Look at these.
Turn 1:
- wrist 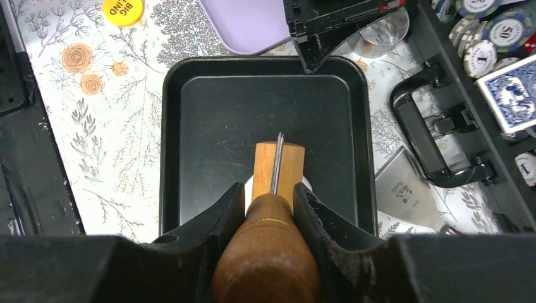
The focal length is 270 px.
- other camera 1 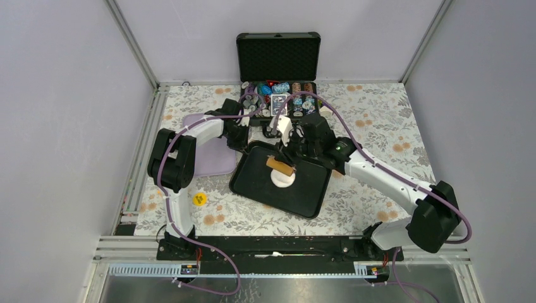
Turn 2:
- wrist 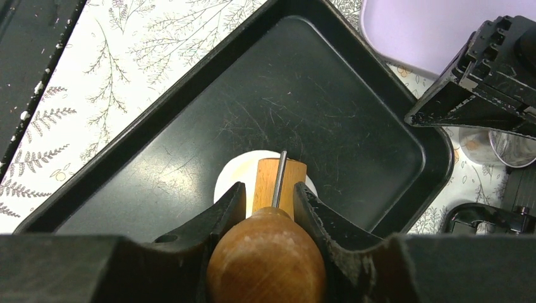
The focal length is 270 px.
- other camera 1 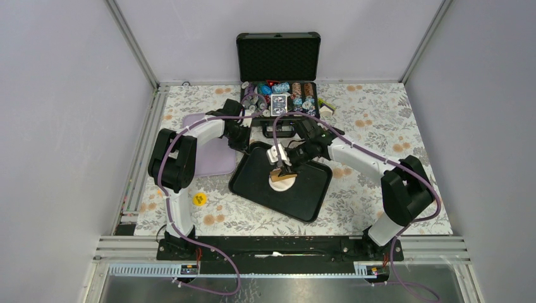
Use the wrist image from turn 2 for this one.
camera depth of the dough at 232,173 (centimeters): 24.5
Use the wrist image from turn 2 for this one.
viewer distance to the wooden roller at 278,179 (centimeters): 20.3
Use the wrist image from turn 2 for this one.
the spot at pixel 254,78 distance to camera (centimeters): 25.8
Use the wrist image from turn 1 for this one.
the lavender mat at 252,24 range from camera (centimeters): 35.1
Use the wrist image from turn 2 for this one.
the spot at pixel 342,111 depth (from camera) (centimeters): 27.3
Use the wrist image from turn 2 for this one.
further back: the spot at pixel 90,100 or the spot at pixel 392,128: spot at pixel 392,128
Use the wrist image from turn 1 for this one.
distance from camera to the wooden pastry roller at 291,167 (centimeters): 20.8
